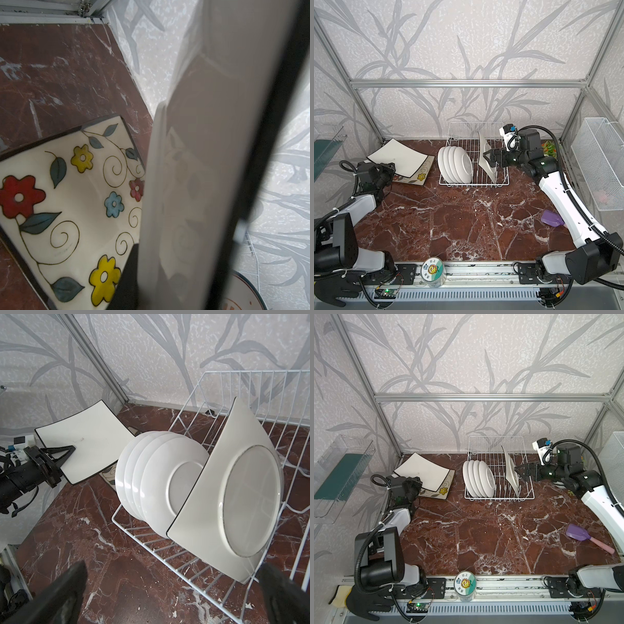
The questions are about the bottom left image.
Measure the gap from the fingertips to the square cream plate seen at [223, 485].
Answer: Around 14.8 centimetres.
